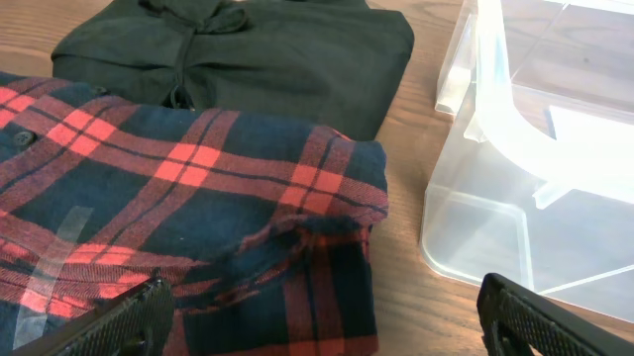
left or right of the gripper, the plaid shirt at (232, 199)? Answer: left
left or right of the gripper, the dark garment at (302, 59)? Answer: left
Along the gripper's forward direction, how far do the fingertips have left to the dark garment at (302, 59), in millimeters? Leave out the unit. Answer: 203
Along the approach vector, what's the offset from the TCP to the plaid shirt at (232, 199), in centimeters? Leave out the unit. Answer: 8.8
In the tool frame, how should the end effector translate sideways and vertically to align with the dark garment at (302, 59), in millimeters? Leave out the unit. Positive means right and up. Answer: -12, 44
